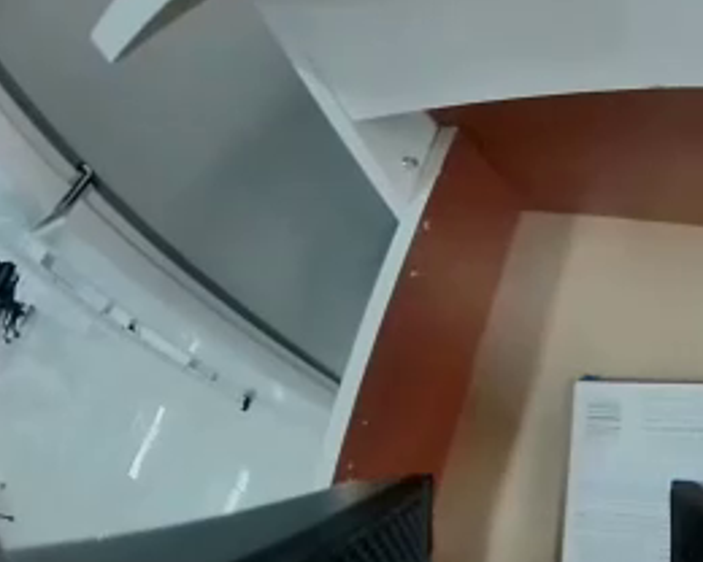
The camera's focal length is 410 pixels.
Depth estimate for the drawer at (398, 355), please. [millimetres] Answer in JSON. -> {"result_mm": 226}
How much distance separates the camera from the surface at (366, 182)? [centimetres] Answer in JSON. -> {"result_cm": 76.0}
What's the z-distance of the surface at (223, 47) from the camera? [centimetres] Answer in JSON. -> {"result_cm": 54.9}
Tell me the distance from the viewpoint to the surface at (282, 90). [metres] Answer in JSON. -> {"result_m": 0.623}
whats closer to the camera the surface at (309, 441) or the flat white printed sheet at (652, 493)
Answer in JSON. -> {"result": "flat white printed sheet at (652, 493)"}
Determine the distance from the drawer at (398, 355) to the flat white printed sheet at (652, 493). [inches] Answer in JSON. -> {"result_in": 6.1}
